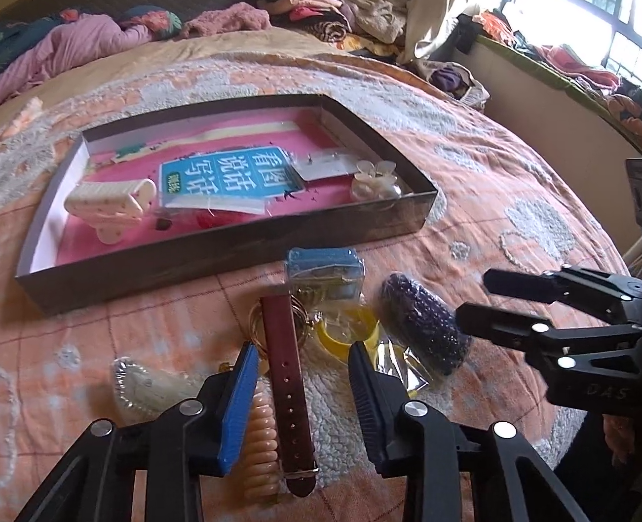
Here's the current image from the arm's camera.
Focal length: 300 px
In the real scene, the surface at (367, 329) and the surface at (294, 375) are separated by 2.6 inches, point to point.
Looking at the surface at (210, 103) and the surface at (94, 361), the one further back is the surface at (210, 103).
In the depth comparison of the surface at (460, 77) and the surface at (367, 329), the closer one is the surface at (367, 329).
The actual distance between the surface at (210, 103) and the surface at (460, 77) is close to 59.9 inches.
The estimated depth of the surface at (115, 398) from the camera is 4.4 inches.
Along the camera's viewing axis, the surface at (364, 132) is 11.5 inches out.
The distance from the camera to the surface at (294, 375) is 4.9 inches.
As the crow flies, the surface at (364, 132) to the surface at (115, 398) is 12.0 inches.
